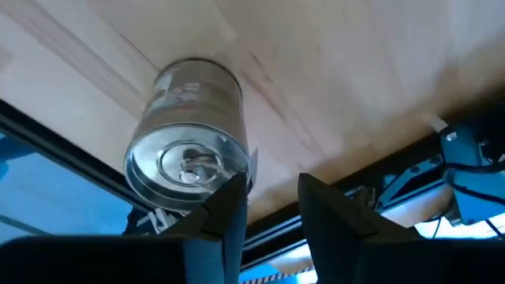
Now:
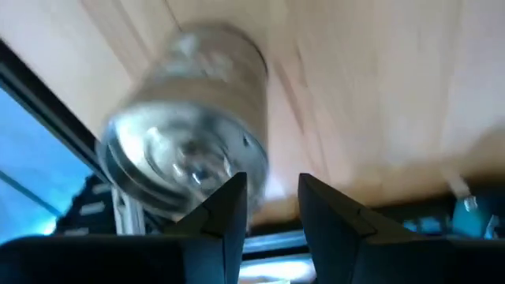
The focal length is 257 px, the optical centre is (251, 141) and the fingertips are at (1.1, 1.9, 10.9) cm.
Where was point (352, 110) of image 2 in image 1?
[317, 89]
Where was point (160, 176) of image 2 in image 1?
[174, 181]
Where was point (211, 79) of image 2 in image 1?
[185, 102]
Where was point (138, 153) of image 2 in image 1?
[153, 170]
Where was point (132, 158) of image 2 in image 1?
[149, 176]
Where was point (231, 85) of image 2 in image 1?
[203, 102]
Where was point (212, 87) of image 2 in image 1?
[189, 108]
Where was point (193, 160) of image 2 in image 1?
[194, 165]
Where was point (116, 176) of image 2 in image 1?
[144, 193]
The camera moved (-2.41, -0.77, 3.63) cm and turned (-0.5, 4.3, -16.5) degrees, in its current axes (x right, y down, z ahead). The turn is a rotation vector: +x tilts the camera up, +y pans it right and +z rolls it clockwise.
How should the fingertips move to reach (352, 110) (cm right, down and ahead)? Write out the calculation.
In image 1: (317, 89)
Lens distortion: small
With the camera's turn undone = (317, 89) rotated by (0.5, -4.3, 16.5) degrees = (309, 105)
Parallax in x = 309 - 352 = -43 px
Pixels from centre = 309 - 251 = 58 px
Depth = (focal length × move right - pixels from centre × move ahead) / parallax = (257 × (-2.41) - 58 × 3.63) / (-43) = (-619.37 - 210.54) / (-43) = -829.91 / (-43) = 19.3 cm
Right of the camera = (x - centre x) × depth / focal length = (352 - 251) × 19.3 / 257 = 7.6 cm
Down from the camera = (y - centre y) × depth / focal length = (110 - 141) × 19.3 / 257 = -2.3 cm
From the fingertips = (right, down, depth) - fingertips = (7.6, -2.3, 19.3) - (1.1, 1.9, 10.9) = (6.5, -4.2, 8.4) cm
Between the fingers? no
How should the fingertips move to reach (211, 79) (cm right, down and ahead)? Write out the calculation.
In image 1: (185, 102)
Lens distortion: small
With the camera's turn undone = (185, 102) rotated by (0.5, -4.3, 16.5) degrees = (179, 79)
Parallax in x = 179 - 211 = -32 px
Pixels from centre = 179 - 251 = -72 px
Depth = (focal length × move right - pixels from centre × move ahead) / parallax = (257 × (-2.41) - (-72) × 3.63) / (-32) = (-619.37 - (-261.36)) / (-32) = -358.01 / (-32) = 11.2 cm
Right of the camera = (x - centre x) × depth / focal length = (211 - 251) × 11.2 / 257 = -1.7 cm
Down from the camera = (y - centre y) × depth / focal length = (79 - 141) × 11.2 / 257 = -2.7 cm
From the fingertips = (right, down, depth) - fingertips = (-1.7, -2.7, 11.2) - (1.1, 1.9, 10.9) = (-2.8, -4.6, 0.3) cm
Between the fingers? no
